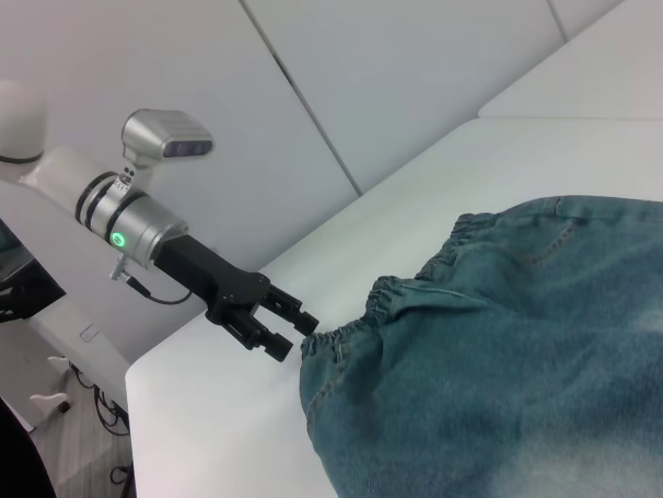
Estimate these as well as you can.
- farther from lens, point 498,369 or point 19,335: point 19,335
- farther from viewpoint point 169,176 vs point 491,371: point 169,176
- nearest to cam (point 266,472|point 287,48): point 266,472
- camera depth of point 606,433 (cm): 39.0
- line length point 491,371 to point 287,48 (cm): 56.5
